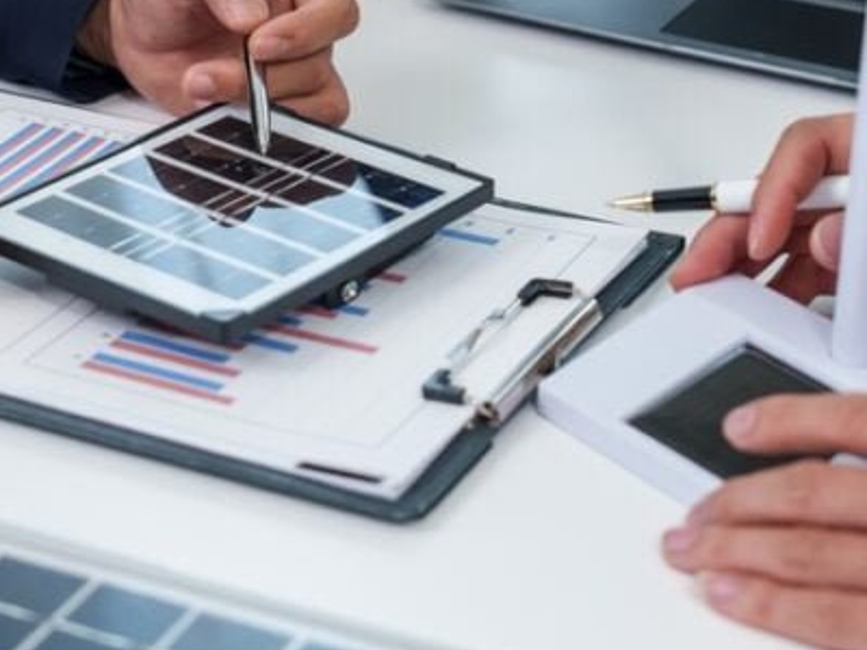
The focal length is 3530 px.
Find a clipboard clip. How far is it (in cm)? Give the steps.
Position in the image: (527, 360)
Endpoints: (434, 401), (590, 295)
Size in the image = sqrt((590 - 434)**2 + (401 - 295)**2) = 189 px
Actual size ~ 7.3 cm
Distance = focal length * actual size / size in the image = 3530 * 7.3 / 189 = 136.3 cm
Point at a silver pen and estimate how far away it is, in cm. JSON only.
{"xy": [252, 70], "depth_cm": 148.4}
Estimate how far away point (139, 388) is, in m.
1.334
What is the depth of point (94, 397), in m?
1.328
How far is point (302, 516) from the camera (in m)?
1.280
